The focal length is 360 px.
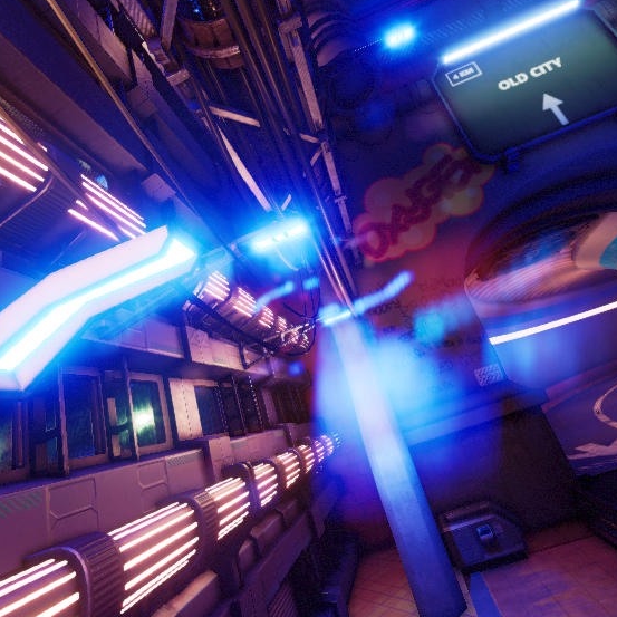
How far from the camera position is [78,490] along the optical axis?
13.3 feet

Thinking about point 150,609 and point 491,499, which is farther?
point 491,499

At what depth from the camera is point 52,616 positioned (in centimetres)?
288

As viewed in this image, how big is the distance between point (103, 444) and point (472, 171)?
16516 mm

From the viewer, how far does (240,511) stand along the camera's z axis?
6056 millimetres

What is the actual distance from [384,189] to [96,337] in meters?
14.2

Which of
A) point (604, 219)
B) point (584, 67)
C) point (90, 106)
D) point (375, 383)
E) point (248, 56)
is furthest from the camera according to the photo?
point (604, 219)

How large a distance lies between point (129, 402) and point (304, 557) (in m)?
7.80

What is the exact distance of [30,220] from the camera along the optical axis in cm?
464

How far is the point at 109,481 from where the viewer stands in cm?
447

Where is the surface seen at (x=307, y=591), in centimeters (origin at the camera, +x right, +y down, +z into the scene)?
(-1, 754, 984)

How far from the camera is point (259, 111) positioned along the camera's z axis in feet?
20.6

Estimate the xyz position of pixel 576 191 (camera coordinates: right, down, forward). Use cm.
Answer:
(1294, -568, 1661)

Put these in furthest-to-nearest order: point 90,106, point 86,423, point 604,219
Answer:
1. point 604,219
2. point 90,106
3. point 86,423

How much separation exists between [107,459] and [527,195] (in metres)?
18.8

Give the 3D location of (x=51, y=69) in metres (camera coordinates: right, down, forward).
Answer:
(-4.49, -4.20, 6.25)

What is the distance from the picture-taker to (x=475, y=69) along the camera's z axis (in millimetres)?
15913

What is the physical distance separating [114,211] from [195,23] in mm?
3071

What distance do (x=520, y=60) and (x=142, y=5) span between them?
1752 centimetres

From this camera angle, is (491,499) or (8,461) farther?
(491,499)

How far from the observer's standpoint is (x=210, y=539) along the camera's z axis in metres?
4.92

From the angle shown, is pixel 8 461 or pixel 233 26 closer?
pixel 233 26

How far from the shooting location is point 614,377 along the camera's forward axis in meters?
41.6
